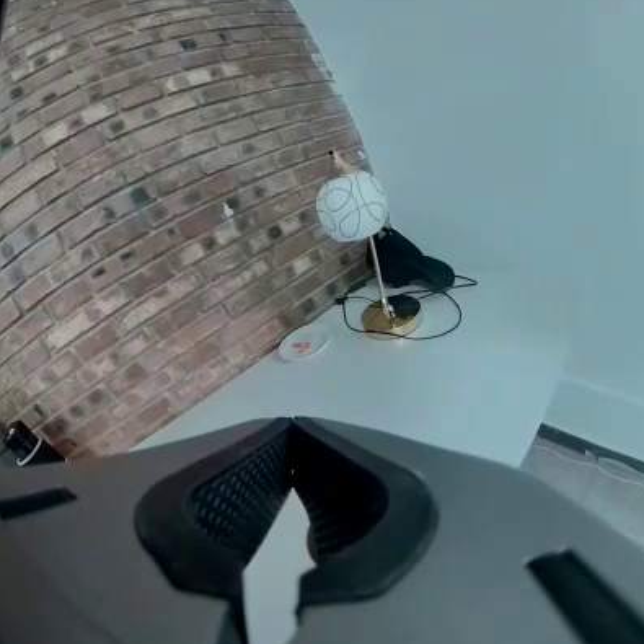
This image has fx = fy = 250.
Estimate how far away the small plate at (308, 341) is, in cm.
67.7
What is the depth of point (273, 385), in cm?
56.8
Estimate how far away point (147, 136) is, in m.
0.466
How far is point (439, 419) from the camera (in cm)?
32.2
